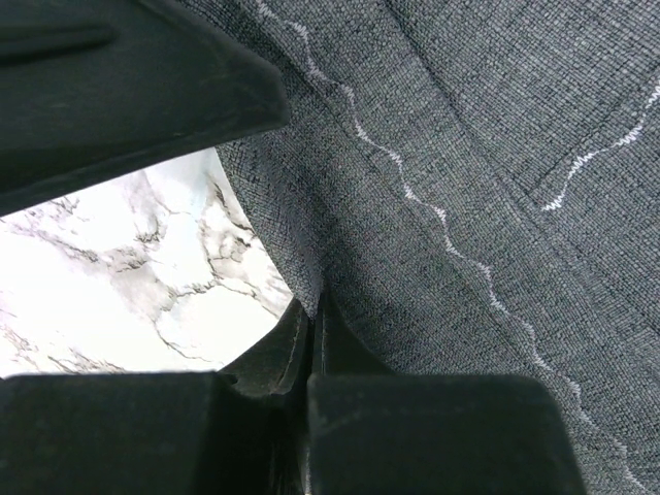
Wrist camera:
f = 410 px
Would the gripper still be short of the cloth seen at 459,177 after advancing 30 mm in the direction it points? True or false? false
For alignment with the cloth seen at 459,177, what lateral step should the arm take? For the cloth seen at 459,177: 4.4 cm to the right.
